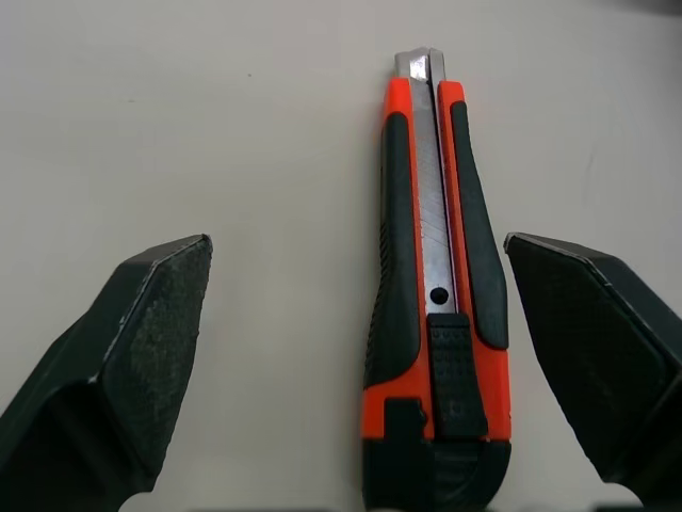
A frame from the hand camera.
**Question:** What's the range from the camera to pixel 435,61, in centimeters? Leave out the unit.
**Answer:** 17.5

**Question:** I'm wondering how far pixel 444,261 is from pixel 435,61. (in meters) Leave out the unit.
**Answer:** 0.096

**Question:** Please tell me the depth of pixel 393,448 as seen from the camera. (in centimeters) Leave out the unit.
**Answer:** 10.3

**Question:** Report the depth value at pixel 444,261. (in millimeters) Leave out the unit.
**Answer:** 127

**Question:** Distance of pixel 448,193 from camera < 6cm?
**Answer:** nope

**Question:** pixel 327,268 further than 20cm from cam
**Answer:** nope

